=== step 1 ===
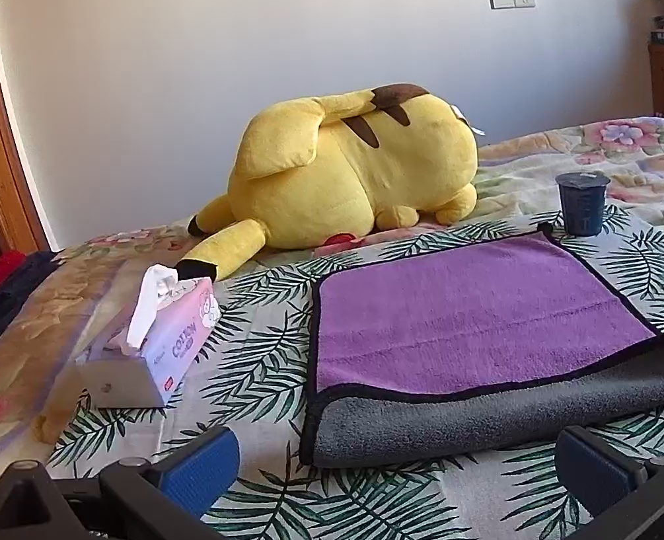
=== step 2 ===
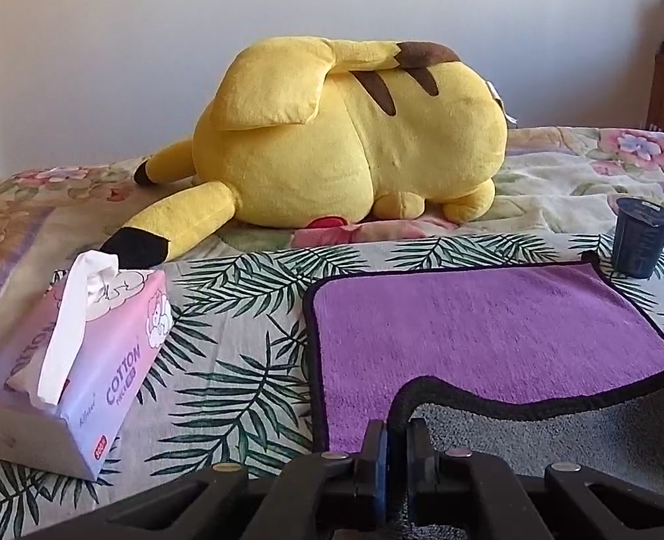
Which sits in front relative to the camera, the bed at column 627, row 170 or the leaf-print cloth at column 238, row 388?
The leaf-print cloth.
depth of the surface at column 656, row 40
Approx. 1434 mm.
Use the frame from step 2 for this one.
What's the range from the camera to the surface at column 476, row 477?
Approx. 87 mm.
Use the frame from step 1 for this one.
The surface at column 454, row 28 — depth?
Approx. 1561 mm.
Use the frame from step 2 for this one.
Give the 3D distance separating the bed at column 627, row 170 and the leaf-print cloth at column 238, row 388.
Approx. 805 mm.
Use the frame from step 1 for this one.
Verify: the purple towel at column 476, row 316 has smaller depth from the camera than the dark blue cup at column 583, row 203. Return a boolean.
True
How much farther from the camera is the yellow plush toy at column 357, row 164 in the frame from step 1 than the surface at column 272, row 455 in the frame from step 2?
457 mm.
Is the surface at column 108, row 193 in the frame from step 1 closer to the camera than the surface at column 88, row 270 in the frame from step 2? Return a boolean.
False
